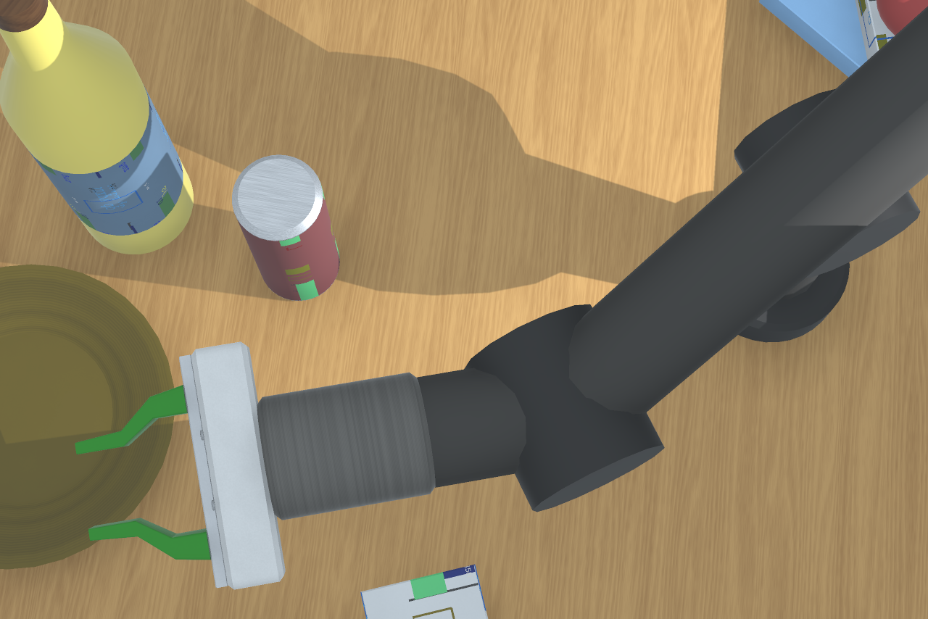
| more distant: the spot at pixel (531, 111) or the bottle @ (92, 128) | The spot at pixel (531, 111). |
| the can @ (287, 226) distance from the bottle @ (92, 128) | 123 millimeters. |
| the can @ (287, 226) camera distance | 873 millimeters. |
